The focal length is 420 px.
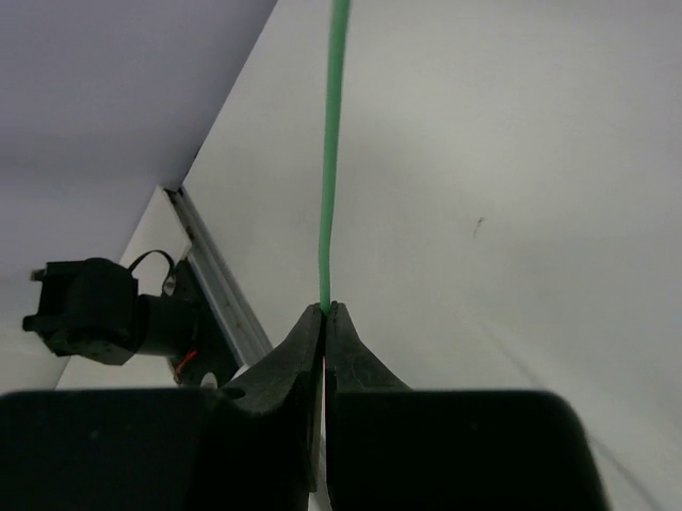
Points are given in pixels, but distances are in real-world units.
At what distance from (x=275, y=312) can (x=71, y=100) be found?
0.41m

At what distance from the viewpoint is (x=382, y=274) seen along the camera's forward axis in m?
0.30

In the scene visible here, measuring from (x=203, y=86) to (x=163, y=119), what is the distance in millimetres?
73

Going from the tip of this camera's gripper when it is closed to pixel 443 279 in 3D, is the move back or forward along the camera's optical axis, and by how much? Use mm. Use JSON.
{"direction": "forward", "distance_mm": 115}

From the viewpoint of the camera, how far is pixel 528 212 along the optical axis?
234 mm

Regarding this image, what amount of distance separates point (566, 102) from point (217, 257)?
37.4cm

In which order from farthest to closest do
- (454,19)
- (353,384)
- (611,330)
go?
(454,19)
(611,330)
(353,384)

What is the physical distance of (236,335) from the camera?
40.9 centimetres

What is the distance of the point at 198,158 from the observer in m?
0.58

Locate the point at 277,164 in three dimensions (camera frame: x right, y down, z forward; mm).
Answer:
(-67, -97, 432)

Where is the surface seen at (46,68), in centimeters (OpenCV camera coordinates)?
(-35.7, -22.9, 50.1)

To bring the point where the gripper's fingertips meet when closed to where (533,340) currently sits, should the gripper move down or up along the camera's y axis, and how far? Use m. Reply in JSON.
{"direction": "down", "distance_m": 0.023}

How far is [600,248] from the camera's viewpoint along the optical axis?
0.672ft

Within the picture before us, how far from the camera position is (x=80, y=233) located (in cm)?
62.9

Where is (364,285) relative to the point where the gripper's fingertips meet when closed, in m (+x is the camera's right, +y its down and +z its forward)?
(0.021, 0.001, 0.161)

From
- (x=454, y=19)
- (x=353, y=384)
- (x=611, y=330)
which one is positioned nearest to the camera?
(x=353, y=384)

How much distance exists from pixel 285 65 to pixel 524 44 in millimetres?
286

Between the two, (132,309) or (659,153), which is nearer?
(659,153)

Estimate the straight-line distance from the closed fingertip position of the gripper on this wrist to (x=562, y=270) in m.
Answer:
0.14

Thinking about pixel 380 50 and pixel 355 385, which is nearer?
pixel 355 385

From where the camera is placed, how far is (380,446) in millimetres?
30

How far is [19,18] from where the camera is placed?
46.7 cm

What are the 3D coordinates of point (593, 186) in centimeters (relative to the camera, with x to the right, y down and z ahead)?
(12.8, -3.7, 21.3)

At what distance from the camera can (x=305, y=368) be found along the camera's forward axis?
88 mm

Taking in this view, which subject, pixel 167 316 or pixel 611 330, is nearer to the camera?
pixel 611 330

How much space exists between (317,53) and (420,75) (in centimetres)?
15.4

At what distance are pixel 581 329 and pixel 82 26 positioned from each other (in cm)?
60.3
